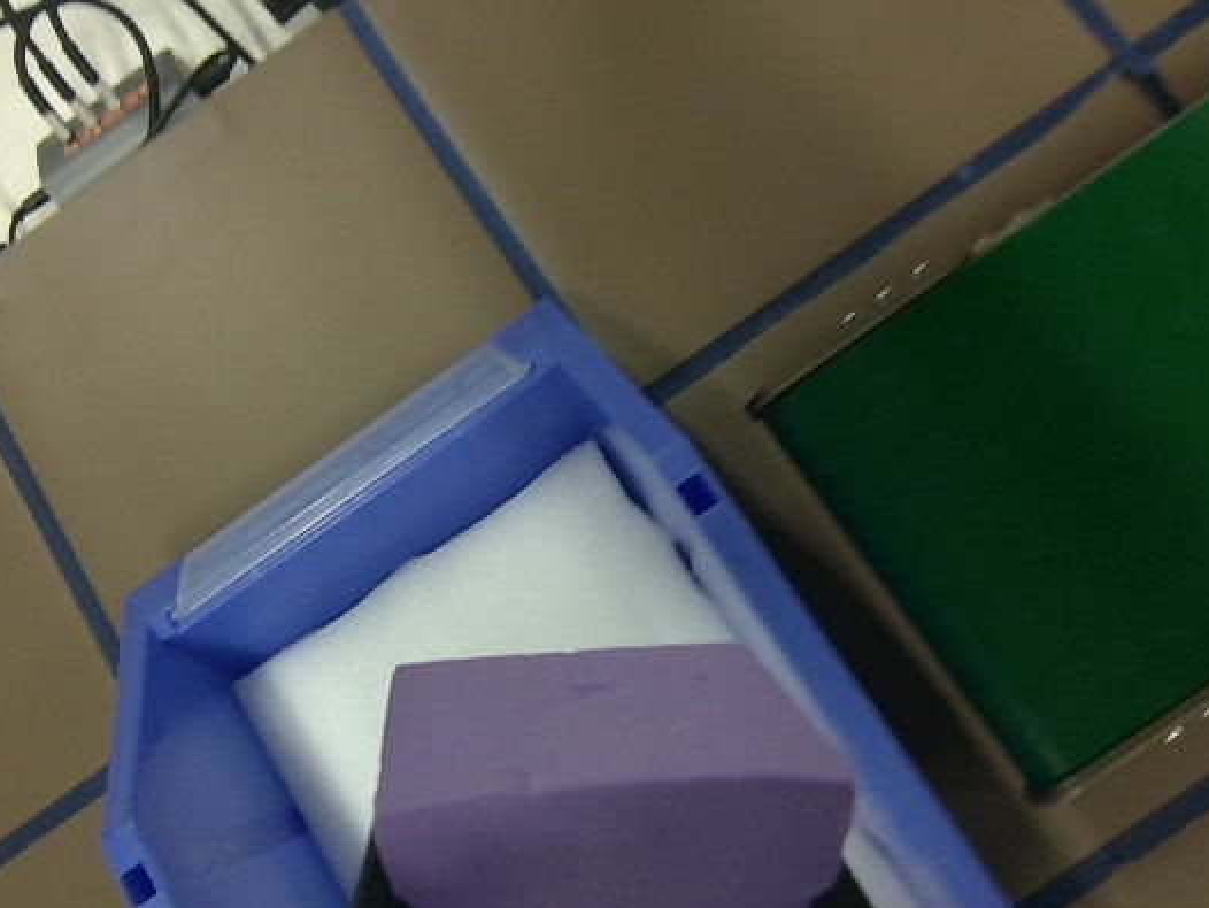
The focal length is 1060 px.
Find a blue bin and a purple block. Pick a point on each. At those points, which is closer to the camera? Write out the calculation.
Blue bin: at (221, 874), depth: about 33.4 cm
Purple block: at (610, 828), depth: about 13.2 cm
Depths: 13.2 < 33.4
Answer: purple block
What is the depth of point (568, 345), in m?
0.366
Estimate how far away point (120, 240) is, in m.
0.495
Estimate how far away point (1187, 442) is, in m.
0.335
